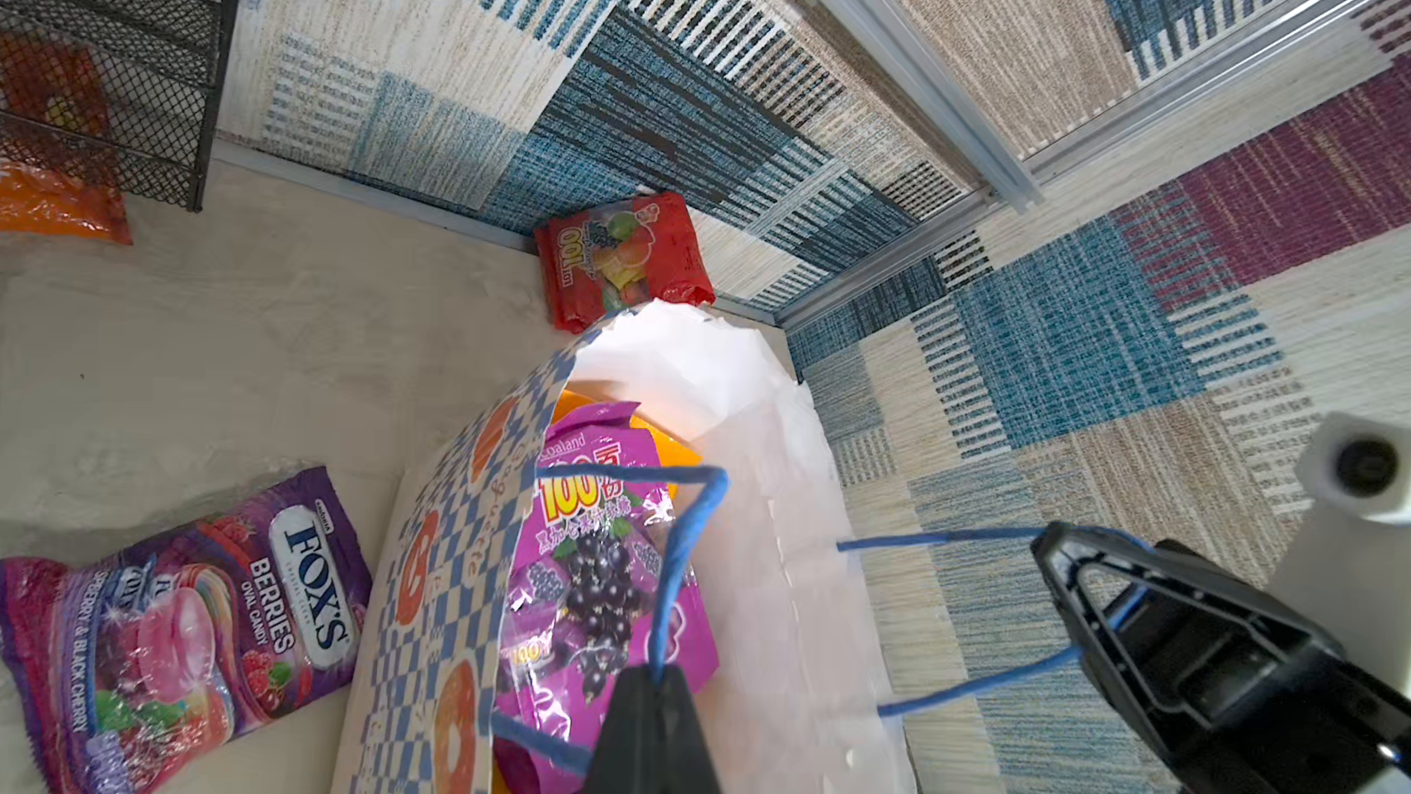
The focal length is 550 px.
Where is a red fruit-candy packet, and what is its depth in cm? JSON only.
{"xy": [618, 257], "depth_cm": 58.1}
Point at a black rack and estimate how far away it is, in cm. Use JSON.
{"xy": [96, 36], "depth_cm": 35.8}
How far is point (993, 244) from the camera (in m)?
0.748
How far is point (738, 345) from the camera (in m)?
0.335
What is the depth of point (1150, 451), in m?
0.604
